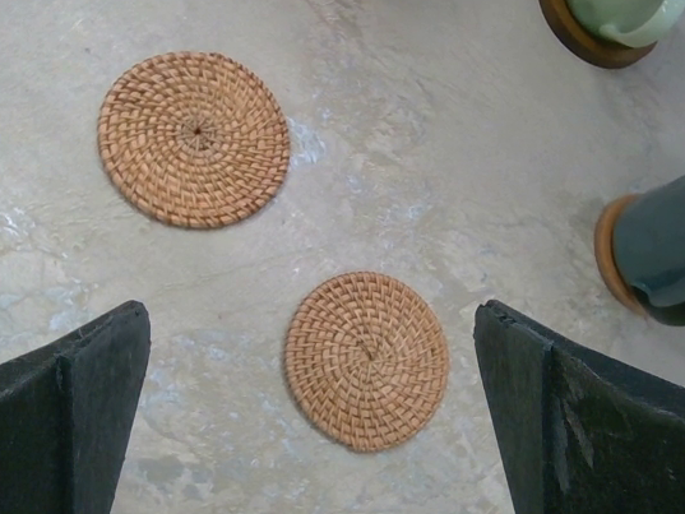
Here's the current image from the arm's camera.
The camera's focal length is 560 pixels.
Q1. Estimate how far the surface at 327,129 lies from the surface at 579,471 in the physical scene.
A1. 27.8 cm

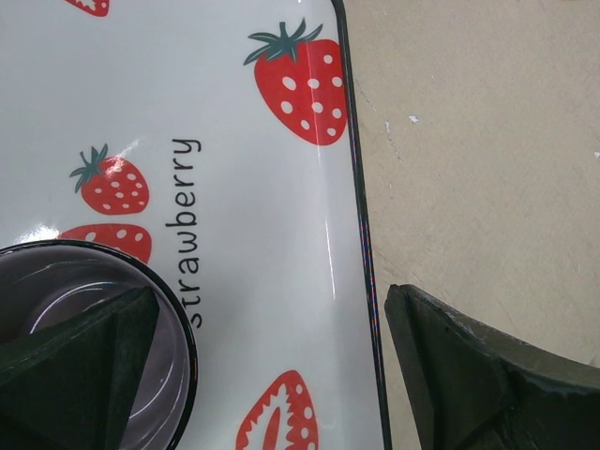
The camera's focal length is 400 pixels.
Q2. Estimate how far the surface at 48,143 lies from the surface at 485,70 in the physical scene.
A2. 29.9 cm

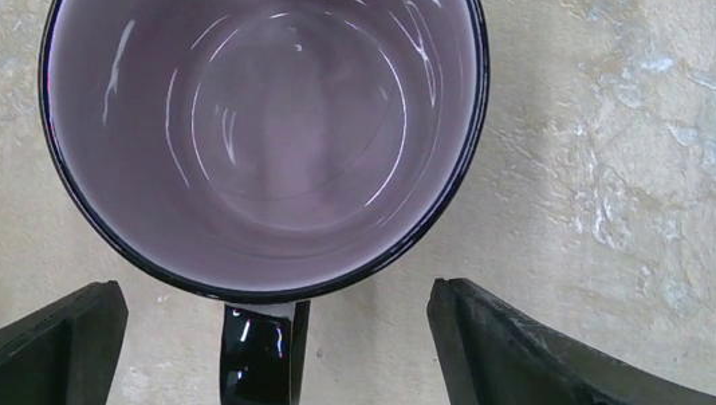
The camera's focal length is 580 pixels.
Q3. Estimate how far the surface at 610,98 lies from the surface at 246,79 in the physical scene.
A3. 12.4 cm

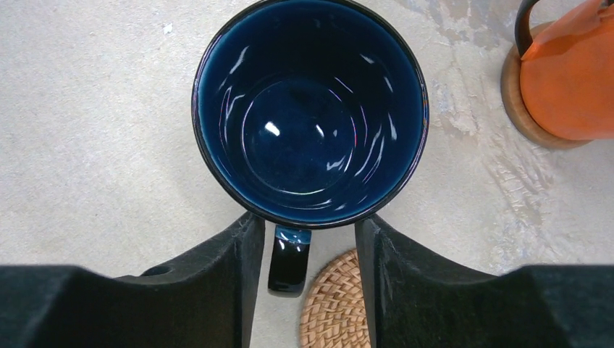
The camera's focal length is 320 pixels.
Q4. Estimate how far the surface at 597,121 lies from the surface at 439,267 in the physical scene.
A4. 16.9 cm

